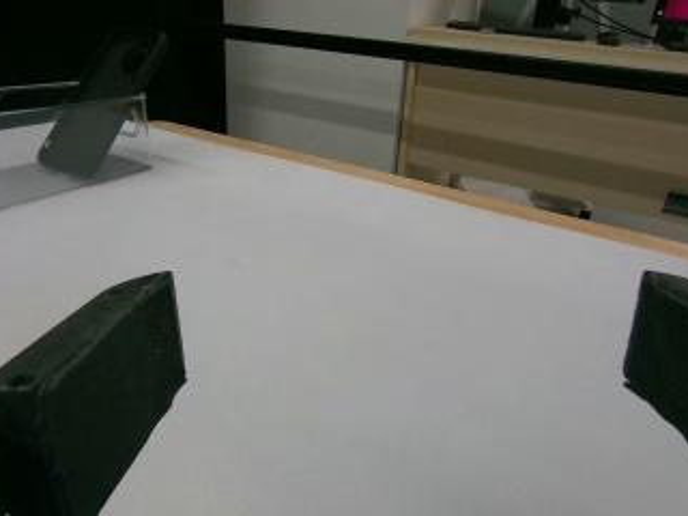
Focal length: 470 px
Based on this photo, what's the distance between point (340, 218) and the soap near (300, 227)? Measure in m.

I can't find the soap in this picture.

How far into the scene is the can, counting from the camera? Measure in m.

I don't see the can anywhere in the frame.

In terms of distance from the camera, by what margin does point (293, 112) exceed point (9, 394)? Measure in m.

1.66 meters.

